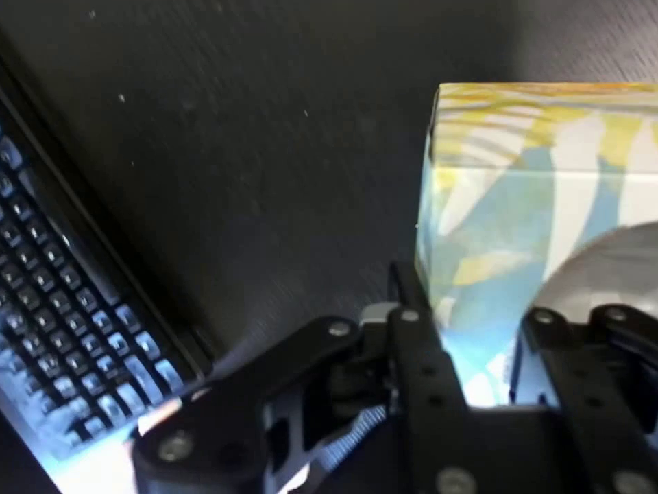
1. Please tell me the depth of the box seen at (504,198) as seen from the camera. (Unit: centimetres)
Approx. 12.7 centimetres.
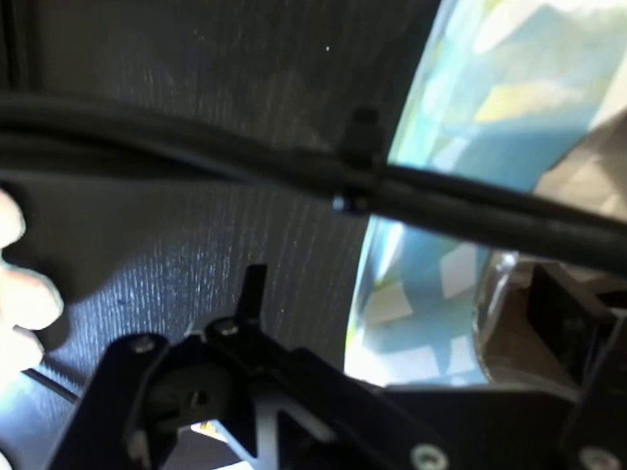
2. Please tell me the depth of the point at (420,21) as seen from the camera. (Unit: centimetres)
Approx. 21.3 centimetres.
